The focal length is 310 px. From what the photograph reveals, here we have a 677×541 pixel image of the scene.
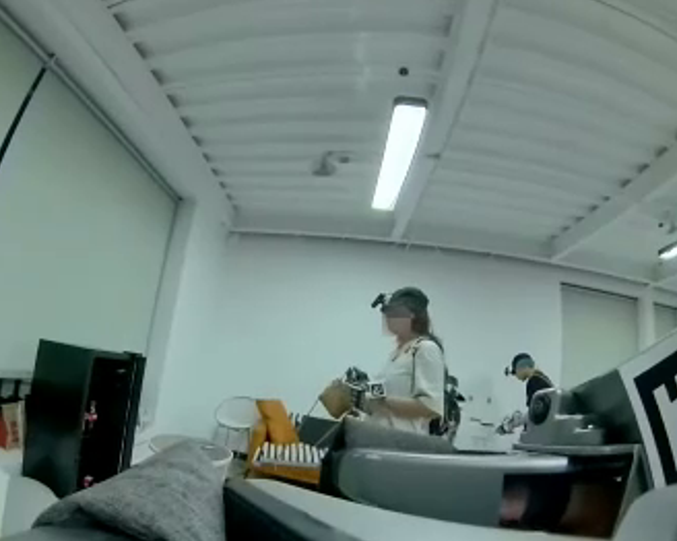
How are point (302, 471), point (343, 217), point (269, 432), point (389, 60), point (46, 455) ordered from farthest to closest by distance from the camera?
point (343, 217), point (269, 432), point (302, 471), point (389, 60), point (46, 455)

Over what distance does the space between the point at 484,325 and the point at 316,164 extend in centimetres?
262.6

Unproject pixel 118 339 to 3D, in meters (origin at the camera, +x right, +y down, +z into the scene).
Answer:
(-1.603, 0.491, 1.871)

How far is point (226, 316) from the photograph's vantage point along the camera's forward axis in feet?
11.151

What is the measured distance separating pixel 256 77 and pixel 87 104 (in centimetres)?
109.8

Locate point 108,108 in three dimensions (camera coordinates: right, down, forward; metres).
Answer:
(-1.390, -1.156, 1.595)

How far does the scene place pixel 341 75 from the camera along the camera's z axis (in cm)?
192.1

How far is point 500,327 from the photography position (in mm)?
3640

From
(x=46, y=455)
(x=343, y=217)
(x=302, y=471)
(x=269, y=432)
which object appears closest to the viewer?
(x=46, y=455)

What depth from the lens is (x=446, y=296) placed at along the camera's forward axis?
372.3 centimetres

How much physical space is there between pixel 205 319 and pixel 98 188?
183.9cm

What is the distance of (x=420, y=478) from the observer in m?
0.120

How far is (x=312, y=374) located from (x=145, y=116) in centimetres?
288.7

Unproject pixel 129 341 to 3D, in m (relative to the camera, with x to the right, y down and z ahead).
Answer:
(-1.614, 0.538, 2.011)

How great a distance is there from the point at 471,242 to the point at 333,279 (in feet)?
5.337

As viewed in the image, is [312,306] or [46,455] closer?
[46,455]

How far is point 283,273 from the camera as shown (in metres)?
3.639

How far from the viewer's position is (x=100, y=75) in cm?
135.6

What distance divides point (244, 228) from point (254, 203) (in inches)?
13.58

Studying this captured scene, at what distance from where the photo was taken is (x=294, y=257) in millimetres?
3713

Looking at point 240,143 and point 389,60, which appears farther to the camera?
point 240,143

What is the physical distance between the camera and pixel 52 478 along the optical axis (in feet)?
2.514
